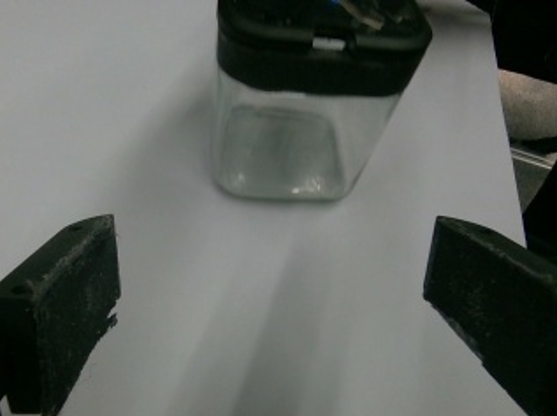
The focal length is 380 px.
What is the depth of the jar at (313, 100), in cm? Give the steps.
True span: about 7.0 cm
Opposite edges: (213, 100), (397, 100)
Span in the image = 397 - 213 = 184 px
Depth = focal length * true span / span in the image = 380 * 7.0 / 184 = 14.5 cm
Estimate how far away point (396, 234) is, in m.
0.188
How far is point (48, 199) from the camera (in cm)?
18.4
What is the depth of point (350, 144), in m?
0.162
